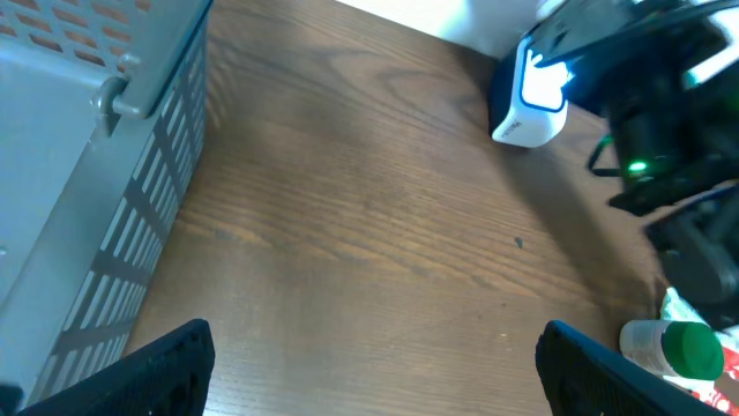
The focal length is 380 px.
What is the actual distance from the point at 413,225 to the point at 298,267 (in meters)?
0.15

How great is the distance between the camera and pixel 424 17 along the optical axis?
52.4 cm

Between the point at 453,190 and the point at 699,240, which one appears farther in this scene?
the point at 453,190

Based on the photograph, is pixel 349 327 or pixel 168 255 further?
pixel 349 327

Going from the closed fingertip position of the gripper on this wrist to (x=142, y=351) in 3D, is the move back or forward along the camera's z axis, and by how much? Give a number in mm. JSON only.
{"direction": "back", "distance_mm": 20}

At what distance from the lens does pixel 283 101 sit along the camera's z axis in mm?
447

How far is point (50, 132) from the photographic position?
0.34 metres

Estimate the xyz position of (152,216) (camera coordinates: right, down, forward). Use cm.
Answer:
(-14.6, 0.5, 24.8)

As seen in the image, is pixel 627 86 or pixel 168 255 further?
pixel 168 255

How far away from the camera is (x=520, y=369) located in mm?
448

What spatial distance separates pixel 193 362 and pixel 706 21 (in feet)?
1.20

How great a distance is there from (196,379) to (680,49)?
0.36m

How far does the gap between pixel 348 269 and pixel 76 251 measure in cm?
30.9

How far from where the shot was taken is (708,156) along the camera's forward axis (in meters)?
0.23

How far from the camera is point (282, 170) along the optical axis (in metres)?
0.42

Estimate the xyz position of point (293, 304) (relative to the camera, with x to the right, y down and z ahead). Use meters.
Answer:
(-0.081, 0.099, 0.389)

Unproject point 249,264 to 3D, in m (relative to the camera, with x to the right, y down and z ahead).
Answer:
(-0.126, 0.057, 0.386)

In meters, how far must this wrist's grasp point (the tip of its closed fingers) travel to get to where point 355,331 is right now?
0.32

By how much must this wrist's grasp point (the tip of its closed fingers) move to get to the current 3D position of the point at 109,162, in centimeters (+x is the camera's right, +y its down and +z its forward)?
(-8.9, -5.0, 3.2)

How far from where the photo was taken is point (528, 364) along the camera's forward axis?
453mm

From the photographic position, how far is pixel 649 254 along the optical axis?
22.26 inches

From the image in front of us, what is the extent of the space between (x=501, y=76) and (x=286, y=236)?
366mm

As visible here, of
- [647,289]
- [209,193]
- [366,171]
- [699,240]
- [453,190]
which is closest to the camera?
[699,240]

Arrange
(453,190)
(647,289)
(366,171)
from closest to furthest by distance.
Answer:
(366,171)
(453,190)
(647,289)

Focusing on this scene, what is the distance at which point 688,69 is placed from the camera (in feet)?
0.88

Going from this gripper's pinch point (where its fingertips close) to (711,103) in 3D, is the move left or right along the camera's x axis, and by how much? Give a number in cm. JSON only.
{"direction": "right", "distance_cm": 20.6}
